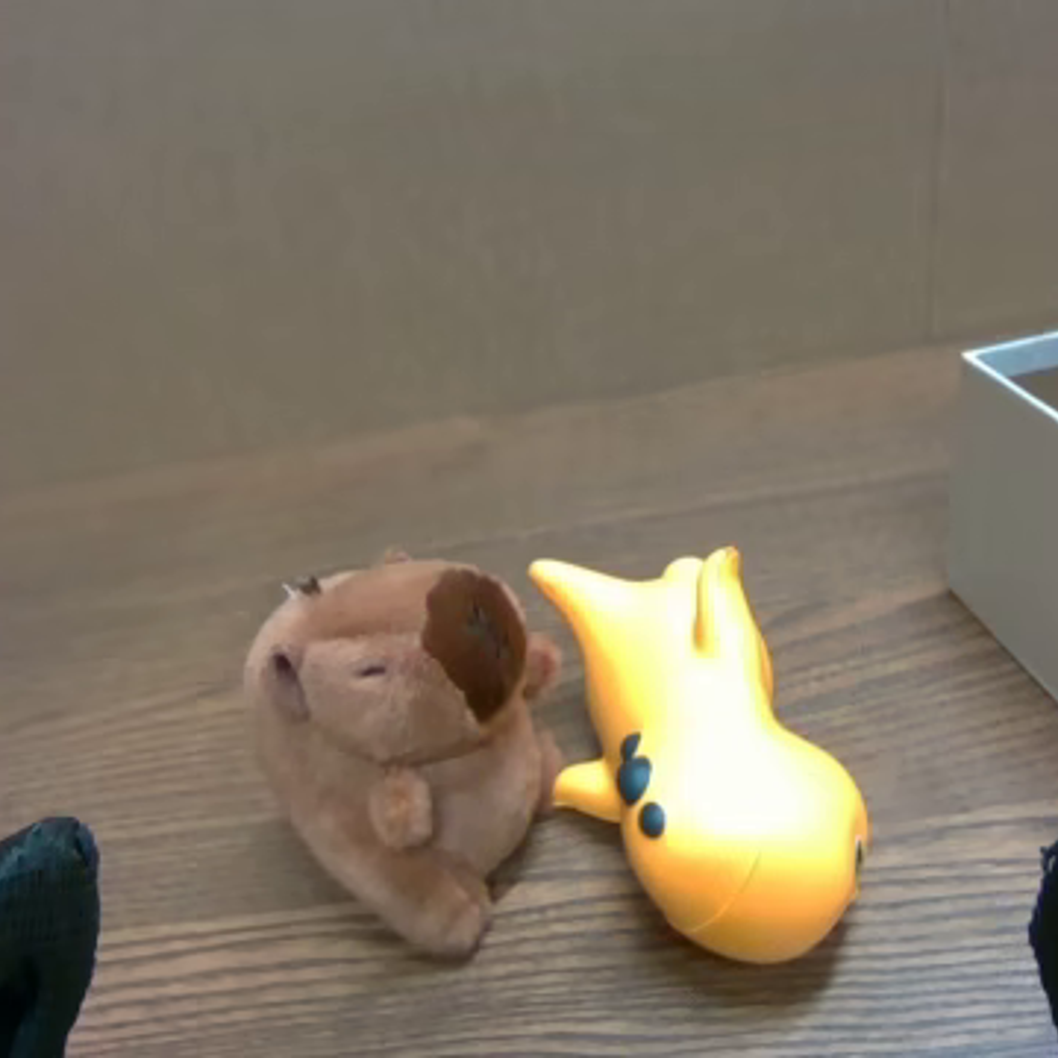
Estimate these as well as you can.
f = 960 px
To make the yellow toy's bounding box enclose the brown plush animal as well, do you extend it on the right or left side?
left
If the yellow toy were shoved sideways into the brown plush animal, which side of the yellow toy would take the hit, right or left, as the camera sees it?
left
